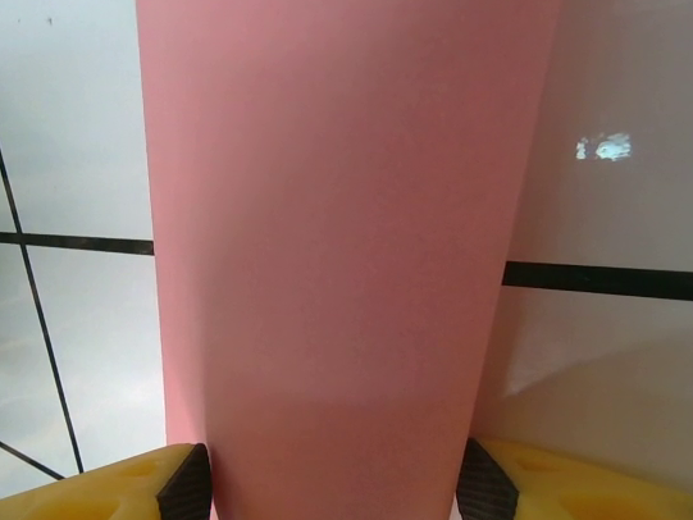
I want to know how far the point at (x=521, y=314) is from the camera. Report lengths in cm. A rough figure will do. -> Around 8 cm.
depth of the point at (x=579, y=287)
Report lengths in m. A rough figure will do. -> I'd estimate 0.08 m.
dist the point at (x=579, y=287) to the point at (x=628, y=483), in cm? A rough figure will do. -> My estimate is 3 cm.
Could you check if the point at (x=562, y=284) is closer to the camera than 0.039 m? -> No
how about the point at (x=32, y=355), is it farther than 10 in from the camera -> No
